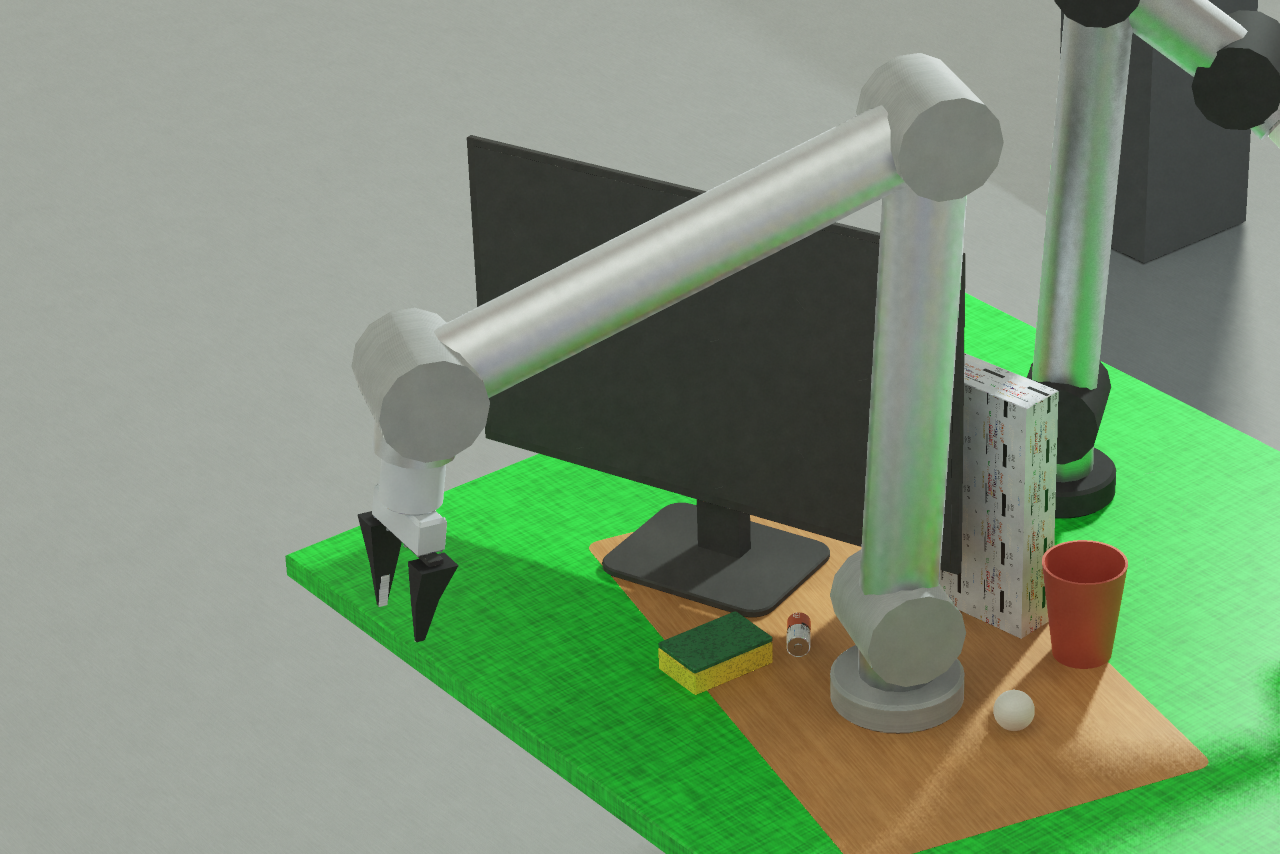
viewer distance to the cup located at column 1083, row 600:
3.70 metres.
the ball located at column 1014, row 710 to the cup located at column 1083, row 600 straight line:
0.15 metres.
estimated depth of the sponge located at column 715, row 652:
3.74 metres.
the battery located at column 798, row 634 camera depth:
3.78 metres.
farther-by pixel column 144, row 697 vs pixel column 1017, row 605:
1.16 metres.
